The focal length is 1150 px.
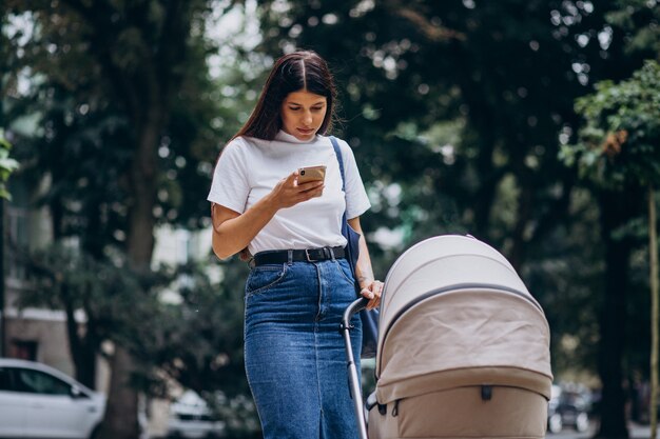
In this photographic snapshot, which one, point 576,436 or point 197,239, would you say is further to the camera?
point 197,239

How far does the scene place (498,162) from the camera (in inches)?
1083

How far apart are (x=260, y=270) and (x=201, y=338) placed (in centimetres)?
1271

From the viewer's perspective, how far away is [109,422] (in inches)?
780

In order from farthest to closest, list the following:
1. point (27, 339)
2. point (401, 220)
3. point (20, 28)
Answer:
point (27, 339)
point (401, 220)
point (20, 28)

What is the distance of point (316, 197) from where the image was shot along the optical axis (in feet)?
14.1

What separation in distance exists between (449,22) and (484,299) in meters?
16.9

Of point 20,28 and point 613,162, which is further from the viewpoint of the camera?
point 20,28

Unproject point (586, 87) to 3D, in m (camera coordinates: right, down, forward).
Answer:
(4.49, -2.30, 20.05)

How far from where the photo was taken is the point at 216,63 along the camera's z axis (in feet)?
80.1

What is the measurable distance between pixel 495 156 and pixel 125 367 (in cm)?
1130

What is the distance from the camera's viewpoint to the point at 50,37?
65.2 ft

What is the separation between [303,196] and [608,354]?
20909 millimetres

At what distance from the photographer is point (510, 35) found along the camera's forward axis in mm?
19094

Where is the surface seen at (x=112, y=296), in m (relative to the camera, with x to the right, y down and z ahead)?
(-3.52, 1.24, 18.53)

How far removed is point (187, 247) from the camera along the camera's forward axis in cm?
4000

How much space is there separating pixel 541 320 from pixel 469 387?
37 centimetres

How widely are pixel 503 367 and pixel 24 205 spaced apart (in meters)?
27.4

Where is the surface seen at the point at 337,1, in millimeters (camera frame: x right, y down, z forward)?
(139, -3830, 20125)

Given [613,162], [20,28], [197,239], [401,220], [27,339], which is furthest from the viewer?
[197,239]

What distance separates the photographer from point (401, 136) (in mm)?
21844

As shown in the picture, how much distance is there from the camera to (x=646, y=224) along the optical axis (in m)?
19.0
